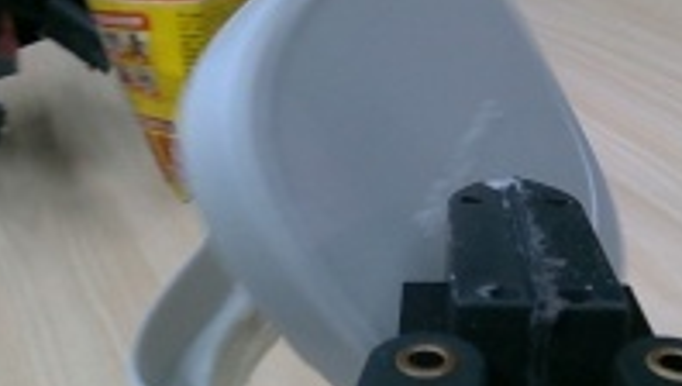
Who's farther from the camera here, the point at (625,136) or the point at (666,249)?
point at (625,136)

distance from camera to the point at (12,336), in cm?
32.1

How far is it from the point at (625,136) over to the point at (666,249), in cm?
7.6

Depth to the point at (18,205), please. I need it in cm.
39.6

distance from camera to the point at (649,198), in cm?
30.3

